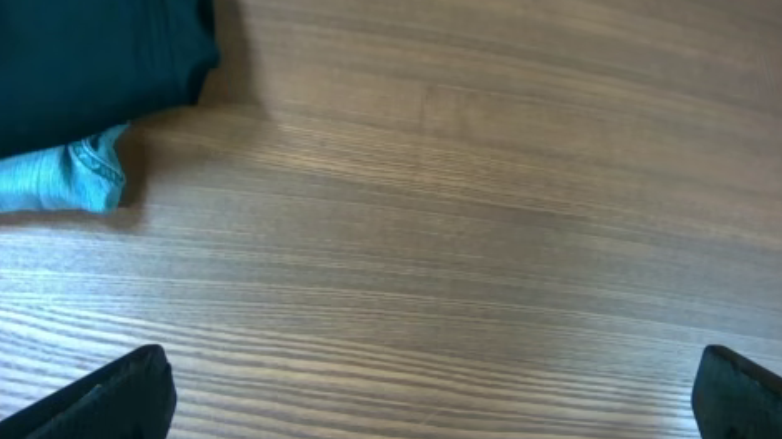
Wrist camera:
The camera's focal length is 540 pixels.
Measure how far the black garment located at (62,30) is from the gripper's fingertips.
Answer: The straight-line distance between the gripper tips and the black garment located at (62,30) is 34 cm.
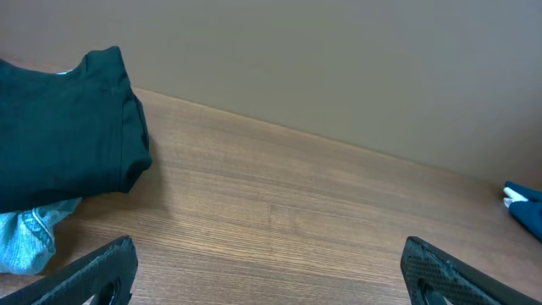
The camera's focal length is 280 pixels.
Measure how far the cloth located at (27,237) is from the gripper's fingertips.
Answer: The straight-line distance between the gripper tips and the cloth located at (27,237) is 21 cm.
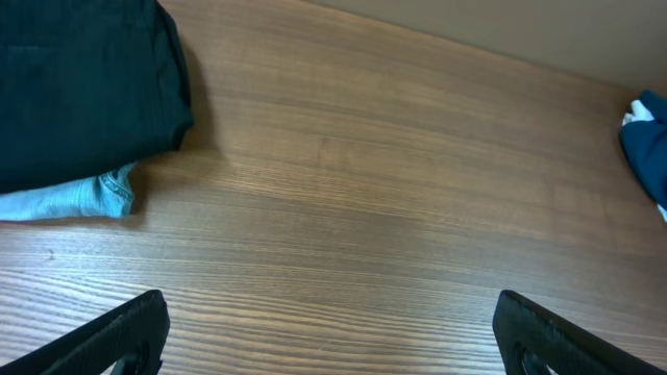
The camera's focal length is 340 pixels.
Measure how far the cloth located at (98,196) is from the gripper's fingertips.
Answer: The straight-line distance between the gripper tips and the cloth located at (98,196) is 32 cm.
